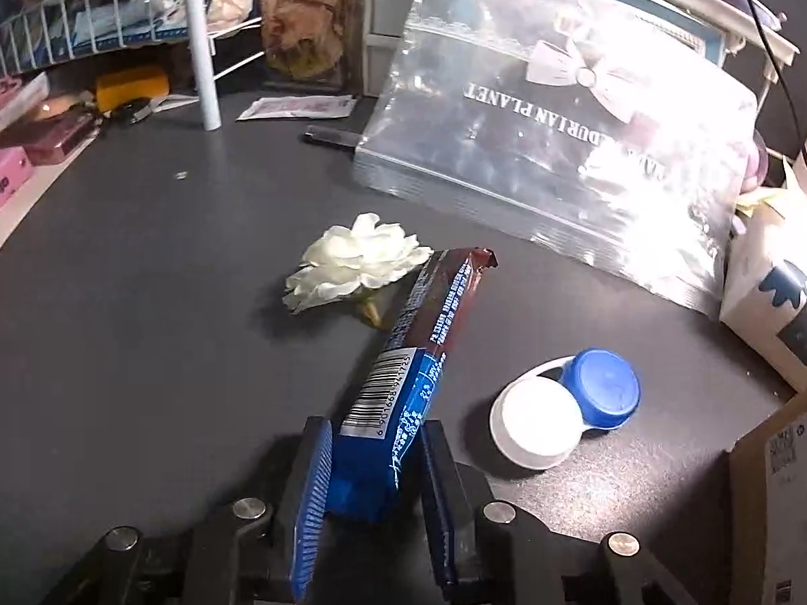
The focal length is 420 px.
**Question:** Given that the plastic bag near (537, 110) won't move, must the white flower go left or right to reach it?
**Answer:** right

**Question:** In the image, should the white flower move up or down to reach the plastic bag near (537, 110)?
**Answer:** up

